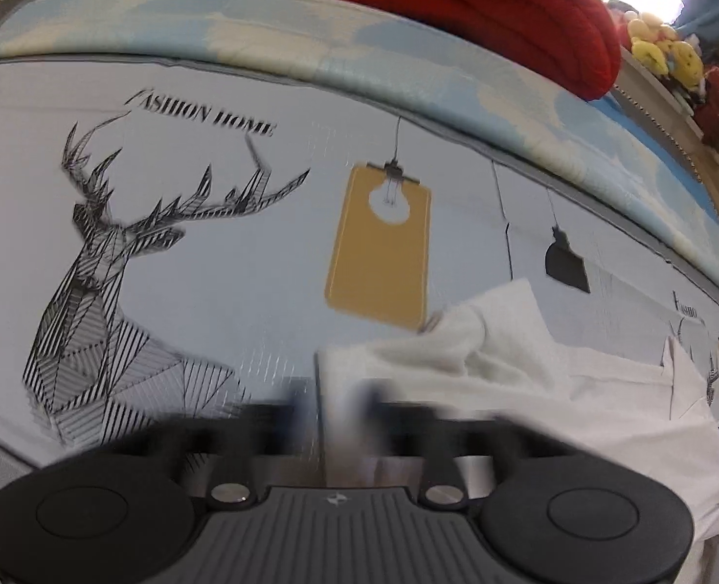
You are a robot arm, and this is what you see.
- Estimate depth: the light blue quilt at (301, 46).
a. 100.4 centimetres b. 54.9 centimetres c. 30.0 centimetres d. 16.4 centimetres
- c
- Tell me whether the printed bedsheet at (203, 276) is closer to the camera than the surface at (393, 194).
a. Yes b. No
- a
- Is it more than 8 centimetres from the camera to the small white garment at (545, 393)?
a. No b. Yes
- b
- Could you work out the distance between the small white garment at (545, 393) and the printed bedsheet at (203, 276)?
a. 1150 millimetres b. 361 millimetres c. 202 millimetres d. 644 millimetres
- c
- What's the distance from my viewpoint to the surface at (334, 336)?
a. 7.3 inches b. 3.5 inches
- a
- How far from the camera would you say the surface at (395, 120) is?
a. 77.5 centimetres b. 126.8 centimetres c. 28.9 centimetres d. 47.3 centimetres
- c
